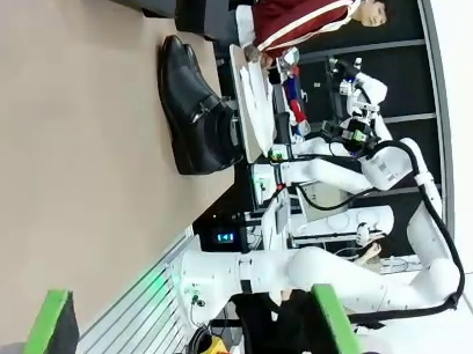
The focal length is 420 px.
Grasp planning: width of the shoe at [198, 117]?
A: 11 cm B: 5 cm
A: 11 cm
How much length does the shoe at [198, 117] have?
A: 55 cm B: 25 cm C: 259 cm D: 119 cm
B: 25 cm
